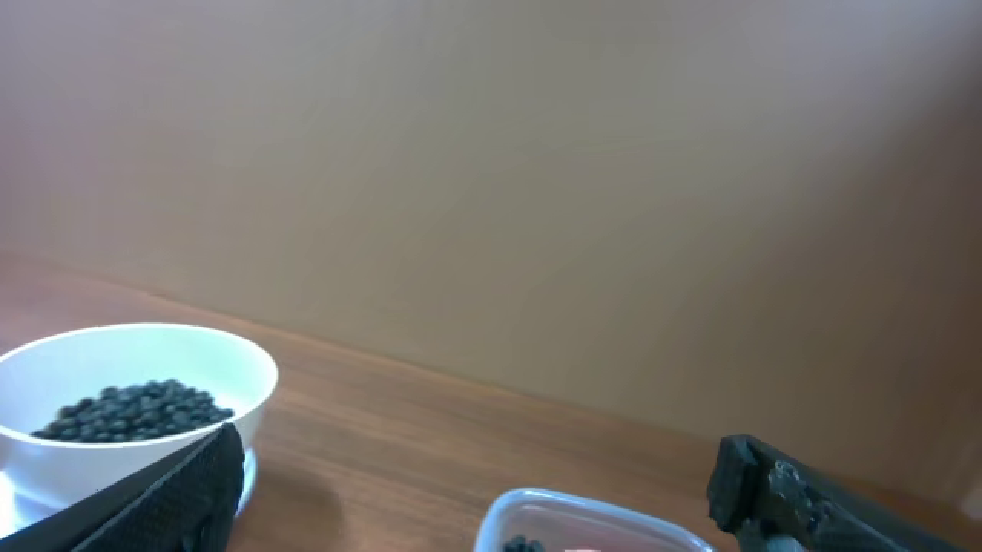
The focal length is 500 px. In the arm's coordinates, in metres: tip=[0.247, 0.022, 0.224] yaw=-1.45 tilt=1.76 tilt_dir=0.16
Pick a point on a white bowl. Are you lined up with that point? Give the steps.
White bowl: pixel (56, 370)
Going straight down, the gripper lands: below the picture
Gap right in the picture ≈ -0.282 m
Gap up in the picture ≈ 0.238 m
Picture right, in the arm's axes = (cos(yaw), sin(yaw)) = (cos(-1.45), sin(-1.45)) = (0.121, -0.993)
Picture up, in the arm's axes = (-sin(yaw), cos(yaw)) = (0.993, 0.121)
Move = gap right · picture right + gap up · picture up = -0.282 · (0.121, -0.993) + 0.238 · (0.993, 0.121) = (0.202, 0.309) m
Target = tip + move = (0.247, 0.022) + (0.202, 0.309) = (0.449, 0.331) m
Distance to move = √(0.202² + 0.309²) = 0.369 m
Lined up (within 0.02 m)? 0.369 ≥ 0.02, so no
